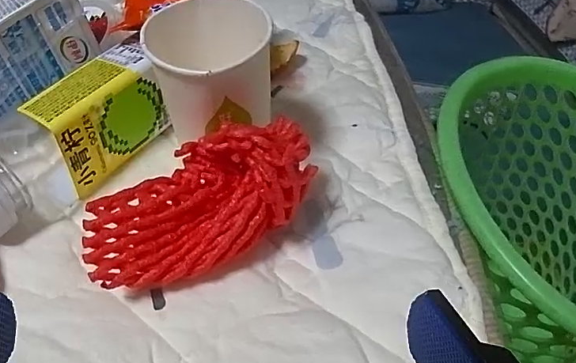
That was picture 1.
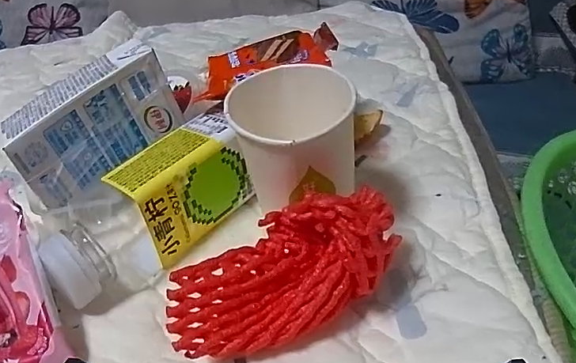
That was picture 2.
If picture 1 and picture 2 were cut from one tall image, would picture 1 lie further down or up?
Down.

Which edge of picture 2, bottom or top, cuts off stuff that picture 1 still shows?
Bottom.

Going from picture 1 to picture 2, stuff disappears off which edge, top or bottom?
Bottom.

